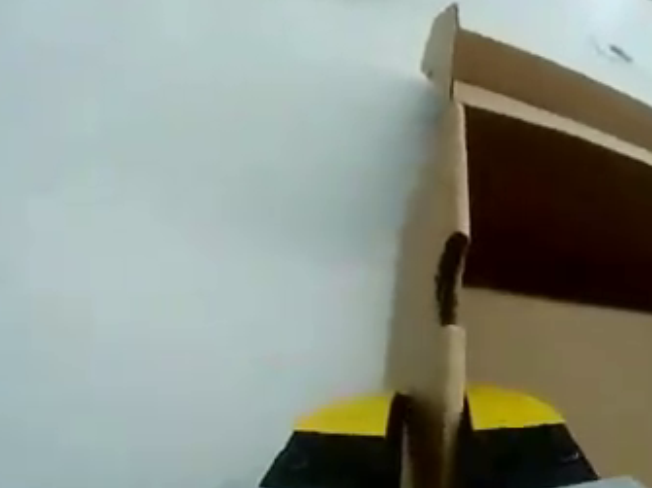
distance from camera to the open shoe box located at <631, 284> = 197 mm.
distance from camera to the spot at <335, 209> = 220 mm.
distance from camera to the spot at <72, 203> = 204 mm.
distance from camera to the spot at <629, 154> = 139 mm.
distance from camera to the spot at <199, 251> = 198 mm.
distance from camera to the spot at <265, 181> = 225 mm.
